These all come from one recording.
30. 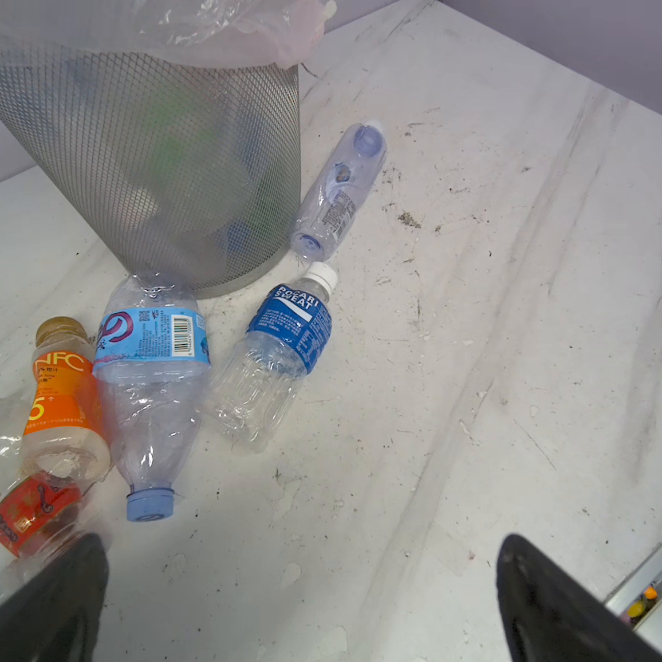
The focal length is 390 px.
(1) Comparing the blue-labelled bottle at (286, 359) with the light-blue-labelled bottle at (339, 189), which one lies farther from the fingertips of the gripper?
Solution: light-blue-labelled bottle
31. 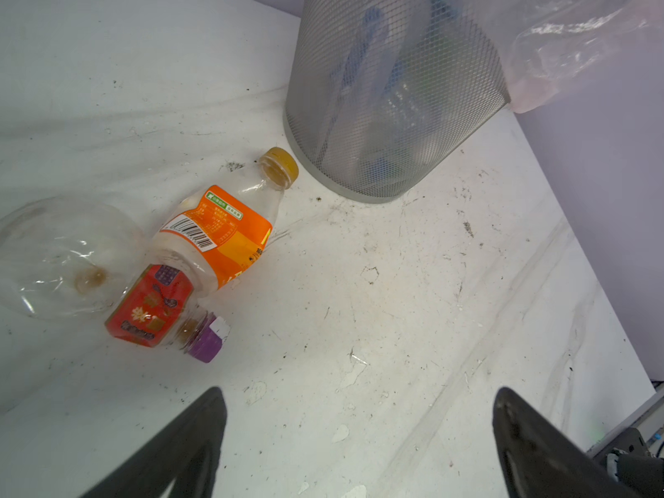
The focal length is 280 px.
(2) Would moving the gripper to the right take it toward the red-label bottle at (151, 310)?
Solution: No.
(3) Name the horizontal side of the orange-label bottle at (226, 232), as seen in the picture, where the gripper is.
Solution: right
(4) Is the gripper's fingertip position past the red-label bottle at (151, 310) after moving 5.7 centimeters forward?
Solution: No.
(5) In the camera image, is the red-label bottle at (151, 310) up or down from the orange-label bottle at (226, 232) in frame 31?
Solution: down
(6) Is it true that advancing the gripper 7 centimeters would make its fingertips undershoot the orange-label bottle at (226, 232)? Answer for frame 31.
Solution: Yes.
